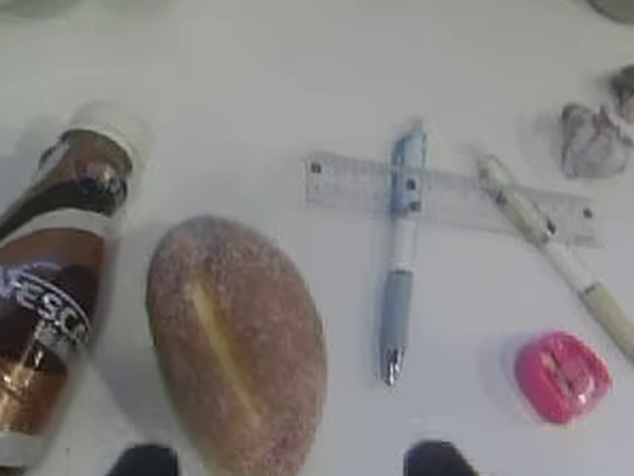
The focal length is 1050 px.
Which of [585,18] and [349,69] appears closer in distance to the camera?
[349,69]

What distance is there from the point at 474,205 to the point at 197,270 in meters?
0.179

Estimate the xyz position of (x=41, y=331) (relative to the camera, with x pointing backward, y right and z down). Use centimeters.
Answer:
(-36.0, -9.5, 3.3)

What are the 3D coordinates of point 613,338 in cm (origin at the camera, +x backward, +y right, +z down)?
(-52.6, 14.6, 4.9)

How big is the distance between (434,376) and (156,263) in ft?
0.472

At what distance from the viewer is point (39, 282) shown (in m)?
0.366

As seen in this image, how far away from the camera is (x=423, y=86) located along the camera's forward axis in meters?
0.550

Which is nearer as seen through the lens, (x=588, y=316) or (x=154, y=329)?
(x=154, y=329)

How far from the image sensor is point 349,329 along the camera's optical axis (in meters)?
0.470

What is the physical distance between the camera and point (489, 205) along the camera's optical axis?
0.528 m

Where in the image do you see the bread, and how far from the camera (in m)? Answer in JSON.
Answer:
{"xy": [233, 348], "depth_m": 0.383}

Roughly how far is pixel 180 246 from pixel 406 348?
0.126 metres

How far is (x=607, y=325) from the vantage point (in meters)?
0.523

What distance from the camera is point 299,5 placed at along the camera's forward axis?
1.782ft

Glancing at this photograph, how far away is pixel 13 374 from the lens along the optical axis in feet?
1.142

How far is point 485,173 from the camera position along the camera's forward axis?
20.98 inches

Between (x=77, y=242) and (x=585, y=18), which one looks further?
(x=585, y=18)

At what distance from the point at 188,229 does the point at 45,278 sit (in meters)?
0.069
